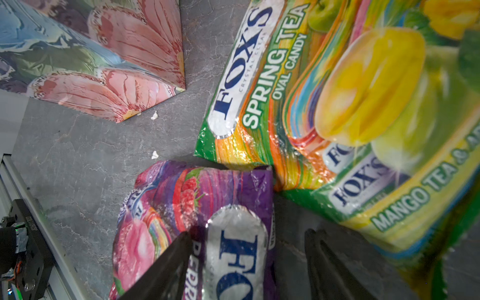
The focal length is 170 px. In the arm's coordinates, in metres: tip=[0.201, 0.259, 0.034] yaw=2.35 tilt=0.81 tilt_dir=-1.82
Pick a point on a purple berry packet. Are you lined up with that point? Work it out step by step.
Purple berry packet: pixel (214, 203)
Spot straight below the gripper: (244, 240)
Error right in the picture ≈ -0.013 m
Error up in the picture ≈ 0.020 m
Picture right, in the arm's axes = (cos(yaw), sin(yaw)) = (cos(2.35), sin(2.35)) = (-0.703, 0.711)
Picture up, in the arm's axes = (-sin(yaw), cos(yaw)) = (-0.711, -0.703)
Move = error right · picture right + error up · picture up = -0.013 · (-0.703, 0.711) + 0.020 · (-0.711, -0.703) = (-0.005, -0.023) m
Goal = tip + move = (0.201, 0.259) + (-0.005, -0.023) = (0.196, 0.236) m
Length of the move = √((-0.005)² + (-0.023)²) = 0.024 m
Lined up (within 0.02 m)? 0.024 ≥ 0.02, so no
